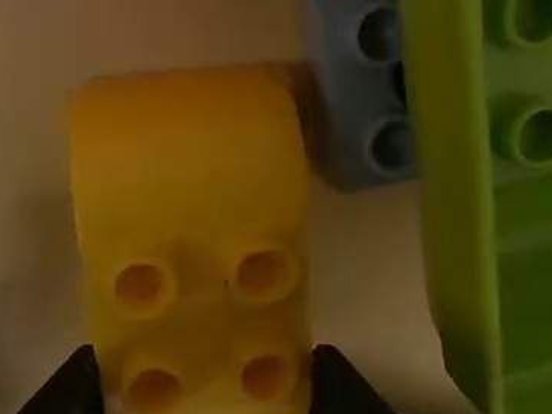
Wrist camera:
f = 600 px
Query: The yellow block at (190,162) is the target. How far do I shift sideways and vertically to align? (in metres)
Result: left 0.001, up 0.039
